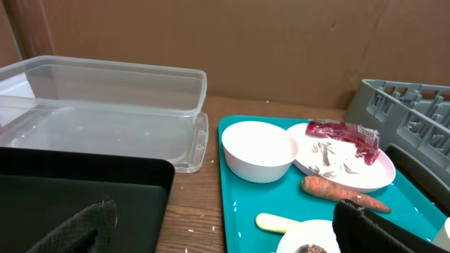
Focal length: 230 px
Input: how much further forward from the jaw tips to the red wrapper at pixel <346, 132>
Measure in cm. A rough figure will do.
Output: 32 centimetres
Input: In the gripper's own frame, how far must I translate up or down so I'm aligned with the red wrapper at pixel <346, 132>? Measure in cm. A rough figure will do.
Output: 13 centimetres down
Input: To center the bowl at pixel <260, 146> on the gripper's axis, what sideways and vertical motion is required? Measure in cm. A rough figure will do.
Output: 6 centimetres to the right, 13 centimetres down
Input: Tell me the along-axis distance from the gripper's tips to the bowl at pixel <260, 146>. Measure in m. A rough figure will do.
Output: 0.27 metres
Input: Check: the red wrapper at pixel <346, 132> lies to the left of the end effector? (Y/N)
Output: N
